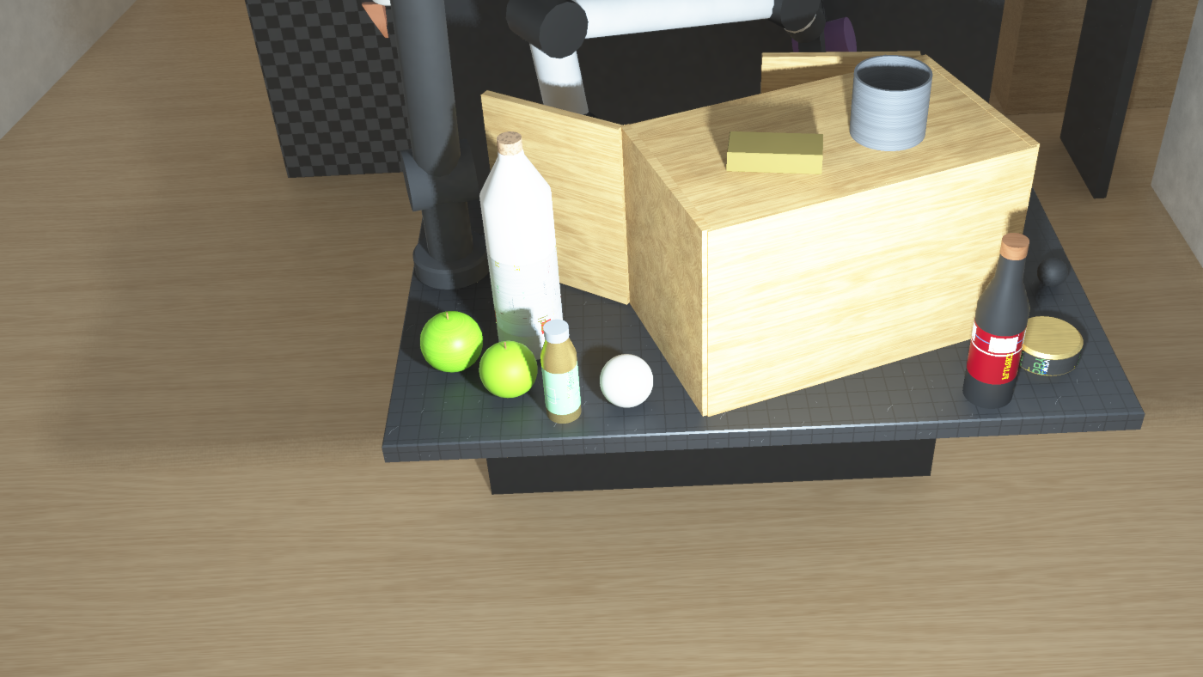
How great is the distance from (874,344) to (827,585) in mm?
1059

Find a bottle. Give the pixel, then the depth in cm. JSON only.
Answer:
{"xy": [998, 329], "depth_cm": 149.5}

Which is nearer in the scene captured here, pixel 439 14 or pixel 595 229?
pixel 439 14

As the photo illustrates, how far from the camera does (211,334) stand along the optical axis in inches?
129.29

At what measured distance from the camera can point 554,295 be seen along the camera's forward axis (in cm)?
164.9

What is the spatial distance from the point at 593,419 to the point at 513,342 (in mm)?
142

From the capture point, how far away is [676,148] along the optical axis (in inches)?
61.08

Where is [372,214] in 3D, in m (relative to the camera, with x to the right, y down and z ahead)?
(-0.657, -0.356, 3.678)

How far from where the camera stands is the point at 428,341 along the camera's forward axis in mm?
1638

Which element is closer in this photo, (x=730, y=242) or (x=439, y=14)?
(x=730, y=242)

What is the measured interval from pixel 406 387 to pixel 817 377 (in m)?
0.528

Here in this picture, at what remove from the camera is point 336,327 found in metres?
3.279

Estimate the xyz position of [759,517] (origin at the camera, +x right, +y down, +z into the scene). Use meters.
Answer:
(0.332, 0.378, 2.702)

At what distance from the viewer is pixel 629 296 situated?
1765 mm

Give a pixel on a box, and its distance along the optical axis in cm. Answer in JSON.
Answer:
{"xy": [775, 152], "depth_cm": 148.3}

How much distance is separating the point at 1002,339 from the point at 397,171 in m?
2.623

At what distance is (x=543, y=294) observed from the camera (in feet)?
5.347

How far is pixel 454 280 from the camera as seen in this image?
5.917ft
